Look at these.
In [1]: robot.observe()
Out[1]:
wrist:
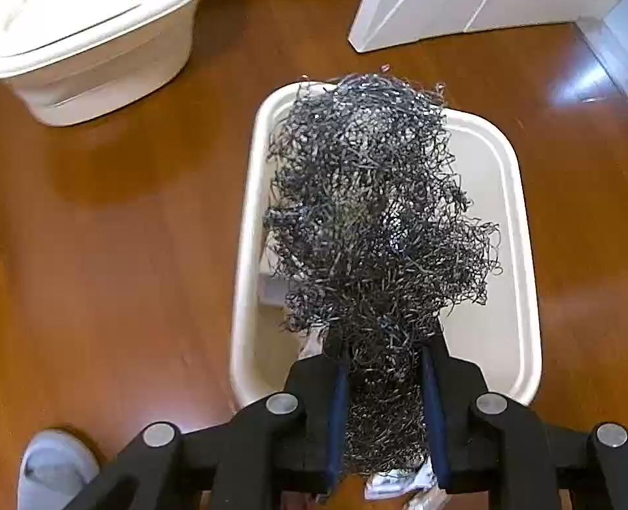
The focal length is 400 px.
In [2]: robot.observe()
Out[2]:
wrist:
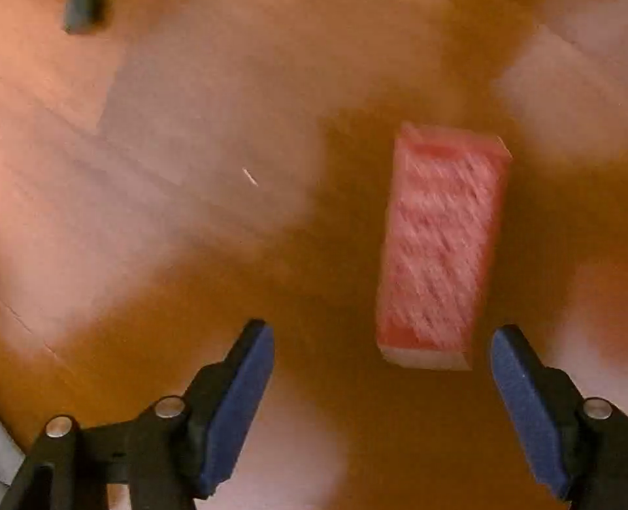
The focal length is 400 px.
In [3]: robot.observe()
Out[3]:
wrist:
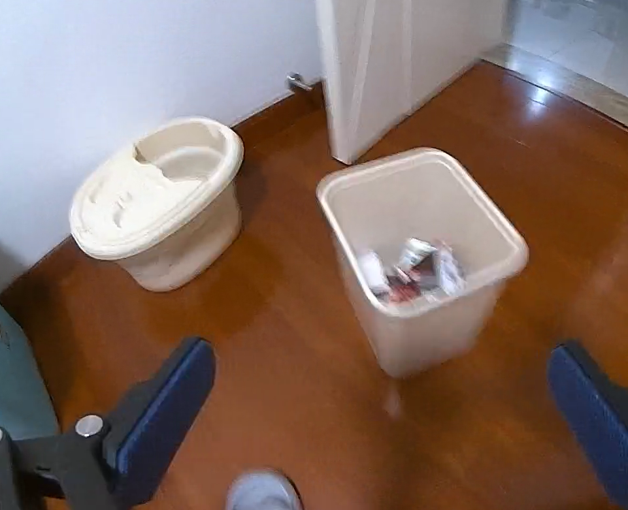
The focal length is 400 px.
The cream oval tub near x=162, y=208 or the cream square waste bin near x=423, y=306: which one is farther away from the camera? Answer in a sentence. That would be the cream oval tub.
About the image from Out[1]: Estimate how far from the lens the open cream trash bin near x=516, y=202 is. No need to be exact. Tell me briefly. 29 centimetres or so.
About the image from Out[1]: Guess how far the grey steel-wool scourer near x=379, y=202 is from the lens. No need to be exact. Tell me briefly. About 11 centimetres.
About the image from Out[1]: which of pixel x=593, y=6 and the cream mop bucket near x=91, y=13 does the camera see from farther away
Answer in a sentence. I think pixel x=593, y=6.
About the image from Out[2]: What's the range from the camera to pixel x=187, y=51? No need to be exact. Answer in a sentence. That's 13 centimetres.
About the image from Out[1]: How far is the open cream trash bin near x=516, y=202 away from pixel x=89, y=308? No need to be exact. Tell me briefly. roughly 47 centimetres
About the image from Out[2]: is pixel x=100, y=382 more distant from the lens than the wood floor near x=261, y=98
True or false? True.
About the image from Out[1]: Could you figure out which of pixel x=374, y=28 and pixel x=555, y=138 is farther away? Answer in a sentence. My answer is pixel x=555, y=138.
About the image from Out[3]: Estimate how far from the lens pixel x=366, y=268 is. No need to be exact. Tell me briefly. Estimated at 65 centimetres.
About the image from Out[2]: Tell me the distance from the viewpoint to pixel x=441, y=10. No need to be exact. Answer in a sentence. I'd estimate 12 centimetres.
